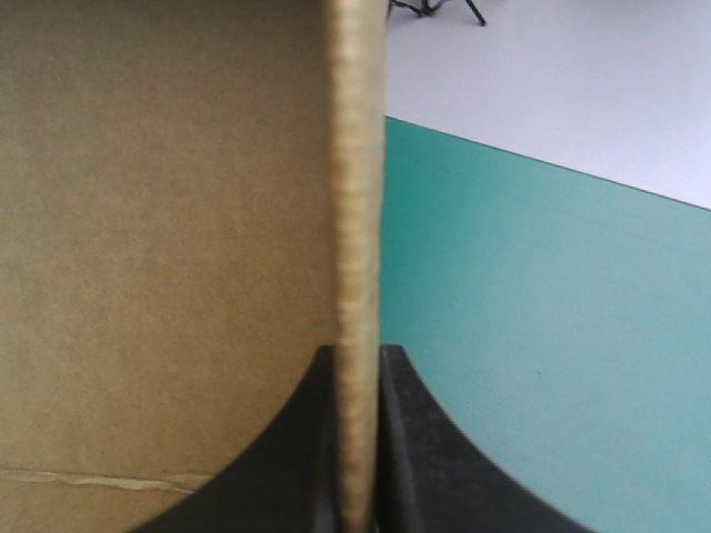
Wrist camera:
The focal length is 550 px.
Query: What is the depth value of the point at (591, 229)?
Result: 51.8 cm
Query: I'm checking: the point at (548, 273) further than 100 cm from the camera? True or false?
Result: false
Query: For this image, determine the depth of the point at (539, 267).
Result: 50.7 cm
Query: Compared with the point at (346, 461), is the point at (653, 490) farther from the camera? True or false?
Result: true
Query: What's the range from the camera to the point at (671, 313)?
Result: 46.3 cm
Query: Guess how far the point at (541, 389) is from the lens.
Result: 44.9 cm
